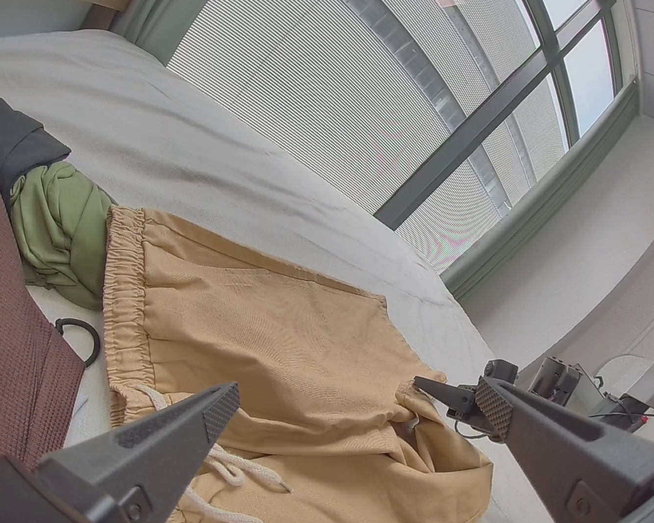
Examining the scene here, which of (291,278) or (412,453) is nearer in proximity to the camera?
(412,453)

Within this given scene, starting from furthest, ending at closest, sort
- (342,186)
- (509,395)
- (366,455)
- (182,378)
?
(342,186) > (366,455) > (182,378) > (509,395)

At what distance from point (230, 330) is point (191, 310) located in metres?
0.032

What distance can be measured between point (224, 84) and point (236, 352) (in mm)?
1130

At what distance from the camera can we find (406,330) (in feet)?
1.722

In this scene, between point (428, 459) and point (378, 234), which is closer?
point (428, 459)

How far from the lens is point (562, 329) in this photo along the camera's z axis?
135.2 centimetres

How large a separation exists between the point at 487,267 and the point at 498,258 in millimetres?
110

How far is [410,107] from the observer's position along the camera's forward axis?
1153 millimetres

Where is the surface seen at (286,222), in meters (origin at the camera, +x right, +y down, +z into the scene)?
(-0.079, -0.075, 0.495)

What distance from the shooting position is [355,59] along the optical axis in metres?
0.949

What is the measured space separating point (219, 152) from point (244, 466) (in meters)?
0.548

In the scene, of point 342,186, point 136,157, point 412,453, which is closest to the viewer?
point 412,453

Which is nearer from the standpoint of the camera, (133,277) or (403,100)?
(133,277)

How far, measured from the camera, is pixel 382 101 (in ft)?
3.636

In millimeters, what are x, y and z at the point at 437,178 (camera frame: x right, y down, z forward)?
(618, -473, 1323)

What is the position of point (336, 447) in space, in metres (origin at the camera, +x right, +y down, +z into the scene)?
(0.005, 0.155, 0.185)

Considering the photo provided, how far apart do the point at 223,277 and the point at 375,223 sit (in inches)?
40.22

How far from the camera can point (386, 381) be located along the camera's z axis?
34.6cm

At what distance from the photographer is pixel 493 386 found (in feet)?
0.257

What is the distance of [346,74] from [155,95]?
0.845 metres

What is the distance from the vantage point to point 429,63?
1.010m

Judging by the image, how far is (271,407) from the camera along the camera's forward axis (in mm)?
166
